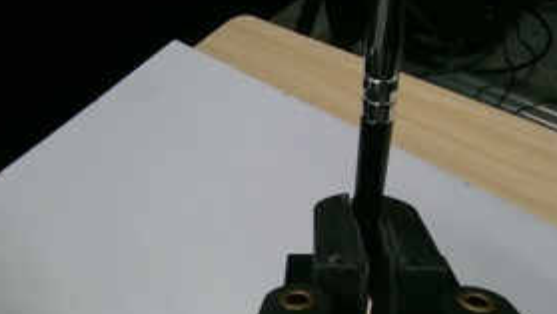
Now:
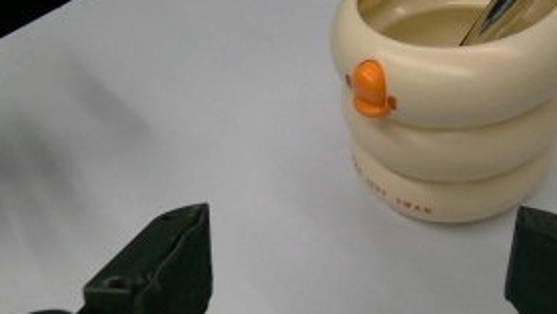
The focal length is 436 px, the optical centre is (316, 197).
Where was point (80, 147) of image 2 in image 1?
out of view
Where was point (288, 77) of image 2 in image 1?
[231, 306]
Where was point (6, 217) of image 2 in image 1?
out of view
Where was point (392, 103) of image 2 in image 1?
out of view
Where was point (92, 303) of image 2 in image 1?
on the gripper
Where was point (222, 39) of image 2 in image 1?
[165, 238]
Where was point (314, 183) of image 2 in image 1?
out of view
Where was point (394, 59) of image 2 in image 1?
out of view
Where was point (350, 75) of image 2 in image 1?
out of view
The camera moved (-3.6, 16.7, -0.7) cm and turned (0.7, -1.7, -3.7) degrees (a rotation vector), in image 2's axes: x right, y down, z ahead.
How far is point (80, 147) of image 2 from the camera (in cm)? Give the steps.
Same point in image 1: out of view, so can't triangulate
Estimated depth ≈ 32.6 cm
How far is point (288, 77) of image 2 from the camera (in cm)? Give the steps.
Same point in image 1: (231, 306)
Lens distortion: small
Corrected for the turn = (231, 306) rotated by (-0.7, 1.7, 3.7) degrees = (237, 306)
Parallax in y = 306 - 77 = 229 px
Pixels from centre = 306 - 197 = 109 px
Depth = (focal length × move down - pixels from centre × move ahead) / parallax = (436 × 16.7 - 109 × (-0.7)) / 229 = (7281.2 - (-76.3)) / 229 = 7357.5 / 229 = 32.1 cm
